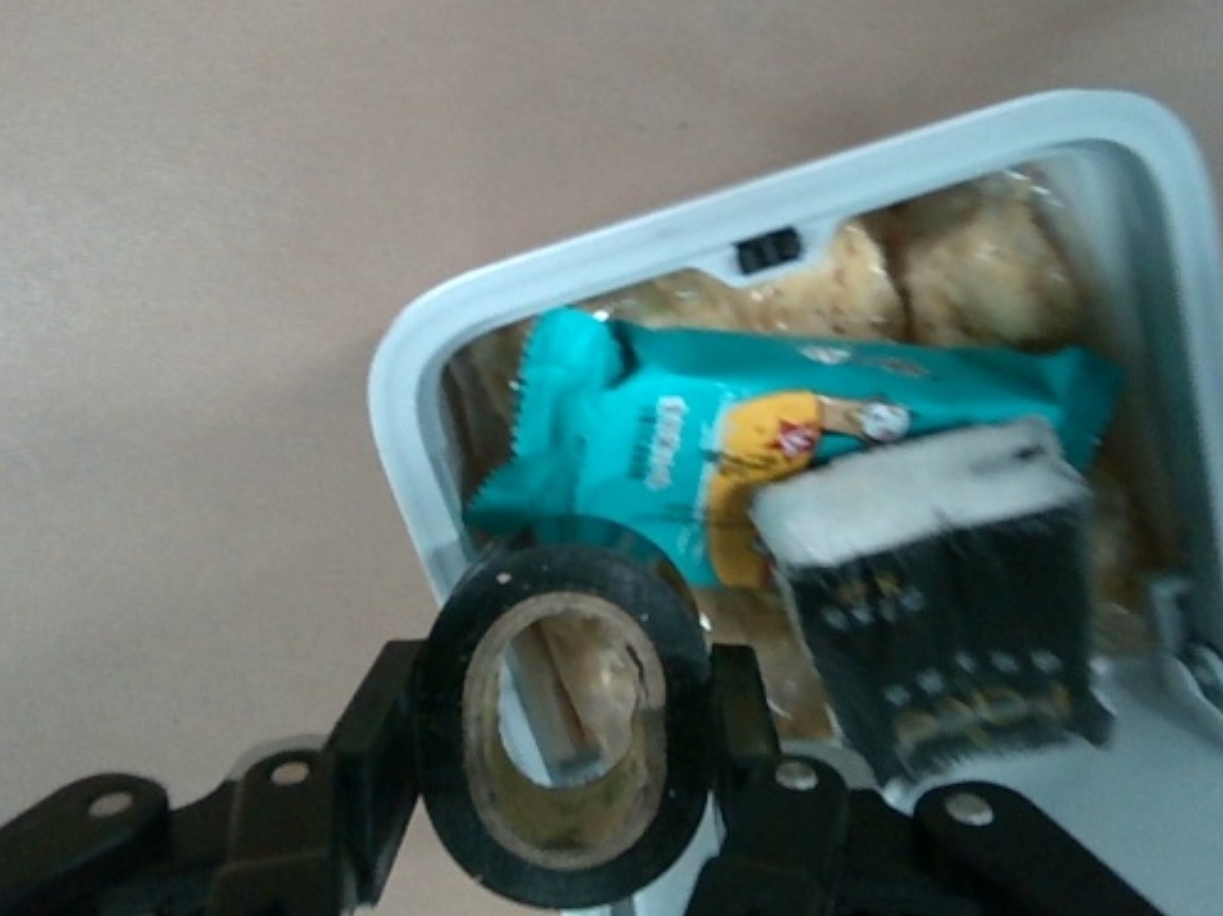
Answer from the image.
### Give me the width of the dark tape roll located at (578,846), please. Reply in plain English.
I'd put it at 4.4 cm.

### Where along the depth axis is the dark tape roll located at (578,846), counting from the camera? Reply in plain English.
It's roughly 14.0 cm from the lens.

